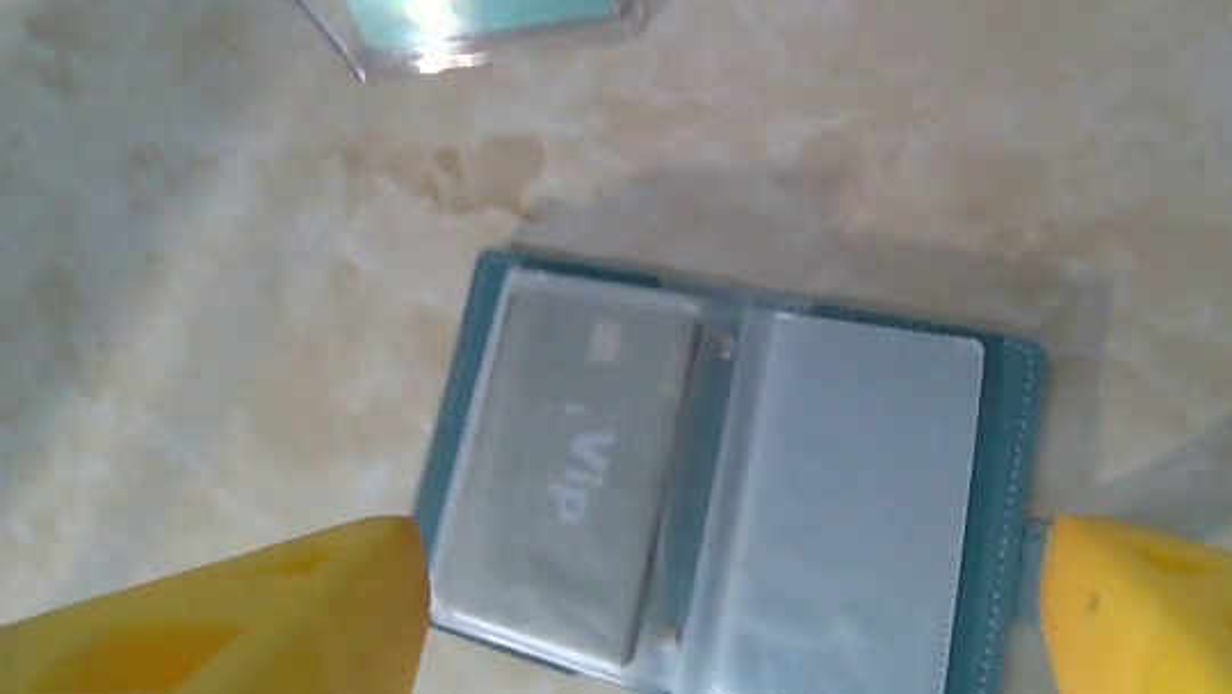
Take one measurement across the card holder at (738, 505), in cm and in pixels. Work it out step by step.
Actual size ≈ 15.7 cm
Edges: (427, 461), (1014, 564)
Size in the image = √((1014 − 427)² + (564 − 461)²) = 596 px
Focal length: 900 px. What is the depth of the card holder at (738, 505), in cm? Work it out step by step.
Distance = focal length × actual size / size in the image = 900 × 15.7 / 596 = 23.7 cm
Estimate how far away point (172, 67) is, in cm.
33.2
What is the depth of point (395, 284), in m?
0.277
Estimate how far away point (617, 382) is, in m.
0.234
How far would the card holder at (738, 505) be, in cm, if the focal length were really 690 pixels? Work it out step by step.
Distance = focal length × actual size / size in the image = 690 × 15.7 / 596 = 18.2 cm
